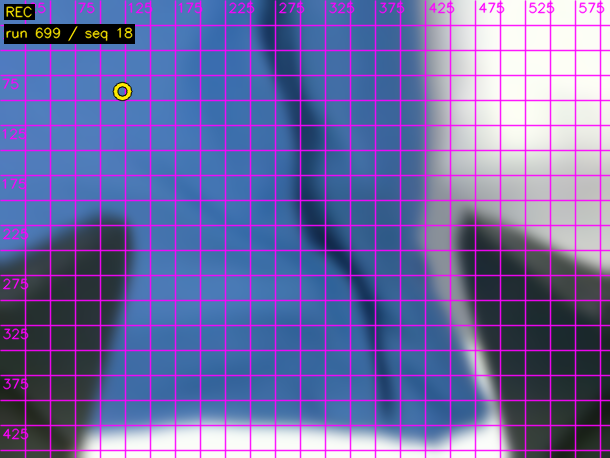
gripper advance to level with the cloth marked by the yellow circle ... 5.2 inches
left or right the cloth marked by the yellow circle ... Left
